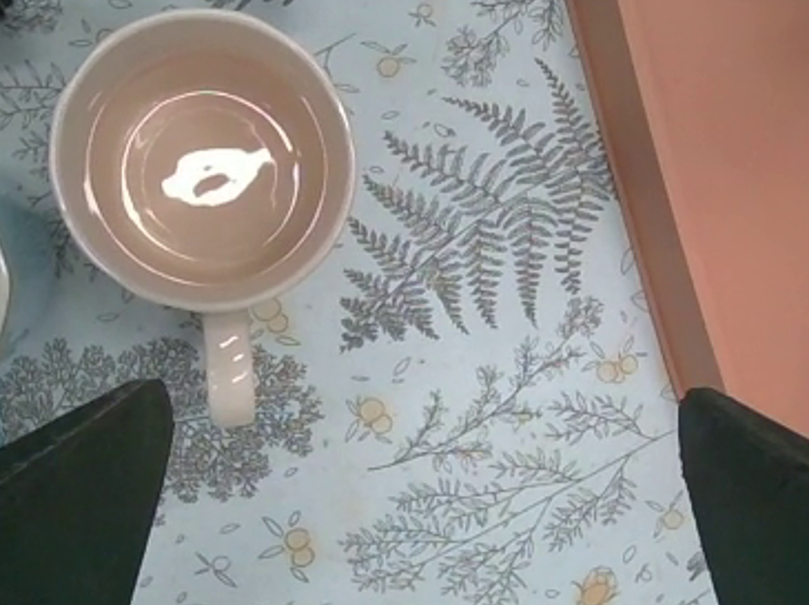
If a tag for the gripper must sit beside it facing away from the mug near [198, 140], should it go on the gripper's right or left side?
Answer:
Right
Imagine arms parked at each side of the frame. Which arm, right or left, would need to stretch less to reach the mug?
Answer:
Left
